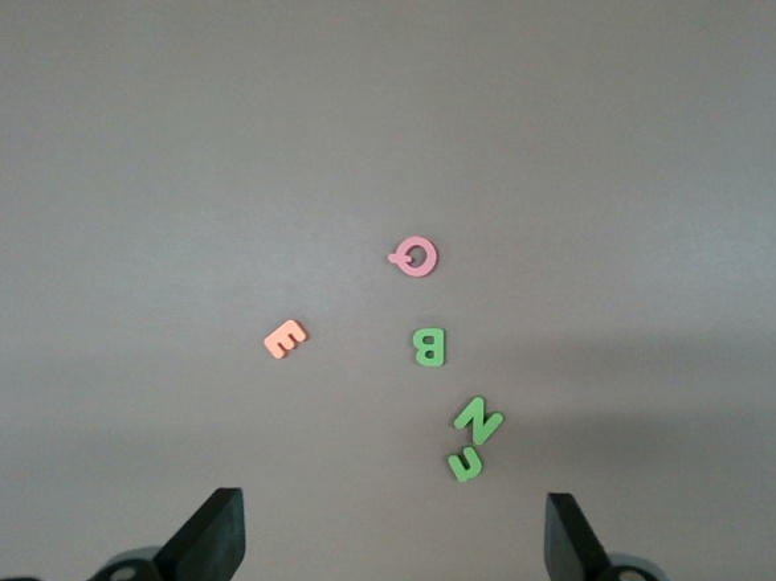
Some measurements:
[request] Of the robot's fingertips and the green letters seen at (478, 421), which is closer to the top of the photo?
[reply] the green letters seen at (478, 421)
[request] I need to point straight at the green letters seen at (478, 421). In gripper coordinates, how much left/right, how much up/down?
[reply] 5.2cm to the right, 4.1cm down
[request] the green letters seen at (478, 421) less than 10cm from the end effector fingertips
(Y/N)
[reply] N
